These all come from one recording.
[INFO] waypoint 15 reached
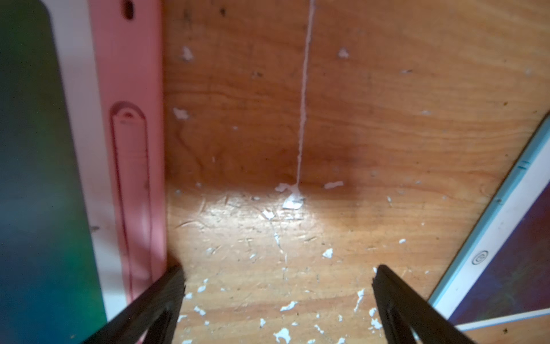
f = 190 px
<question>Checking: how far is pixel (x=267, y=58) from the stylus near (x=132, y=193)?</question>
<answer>about 6.8 centimetres</answer>
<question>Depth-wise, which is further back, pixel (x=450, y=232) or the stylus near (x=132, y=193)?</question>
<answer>pixel (x=450, y=232)</answer>
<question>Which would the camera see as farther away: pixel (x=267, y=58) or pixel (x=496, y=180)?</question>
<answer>pixel (x=496, y=180)</answer>
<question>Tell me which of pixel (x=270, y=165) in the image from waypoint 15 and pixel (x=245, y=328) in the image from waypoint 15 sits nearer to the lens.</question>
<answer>pixel (x=270, y=165) in the image from waypoint 15</answer>
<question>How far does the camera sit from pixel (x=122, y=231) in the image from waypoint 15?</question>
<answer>about 7.8 centimetres</answer>
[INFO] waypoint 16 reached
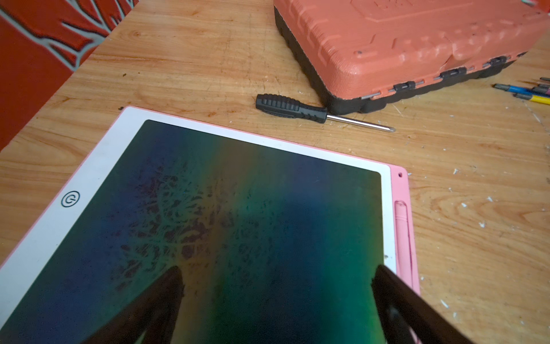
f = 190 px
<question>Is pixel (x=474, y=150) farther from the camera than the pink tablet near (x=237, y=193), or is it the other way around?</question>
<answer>pixel (x=474, y=150)</answer>
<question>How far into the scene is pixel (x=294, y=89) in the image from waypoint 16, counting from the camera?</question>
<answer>about 22.3 centimetres</answer>
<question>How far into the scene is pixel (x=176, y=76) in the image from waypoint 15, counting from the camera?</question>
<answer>about 6.2 centimetres</answer>
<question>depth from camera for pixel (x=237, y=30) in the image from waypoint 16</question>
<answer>about 27.3 centimetres</answer>
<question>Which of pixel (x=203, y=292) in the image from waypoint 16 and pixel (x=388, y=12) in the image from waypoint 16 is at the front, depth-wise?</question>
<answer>pixel (x=203, y=292) in the image from waypoint 16</answer>
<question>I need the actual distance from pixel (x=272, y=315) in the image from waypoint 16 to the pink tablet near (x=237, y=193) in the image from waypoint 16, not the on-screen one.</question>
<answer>about 8.2 centimetres</answer>
